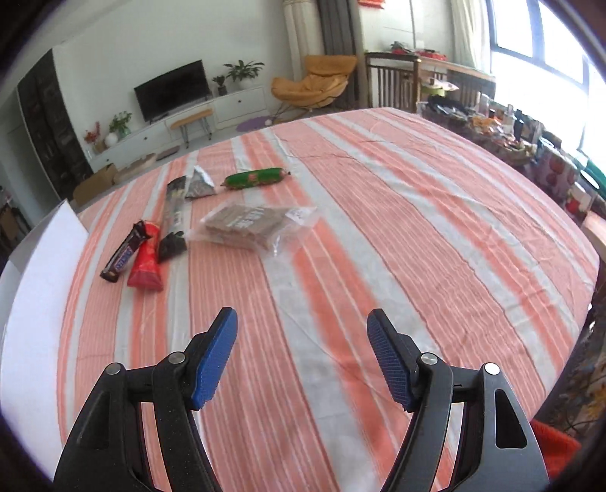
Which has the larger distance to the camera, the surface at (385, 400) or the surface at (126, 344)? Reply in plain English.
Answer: The surface at (126, 344) is more distant.
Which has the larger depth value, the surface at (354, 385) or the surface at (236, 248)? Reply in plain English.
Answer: The surface at (236, 248), I'd say.
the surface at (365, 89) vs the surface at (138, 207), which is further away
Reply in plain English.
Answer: It would be the surface at (365, 89).
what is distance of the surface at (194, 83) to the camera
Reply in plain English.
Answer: 2028 mm.
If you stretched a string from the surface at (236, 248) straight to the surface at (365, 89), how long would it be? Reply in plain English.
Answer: 2517 mm or so.
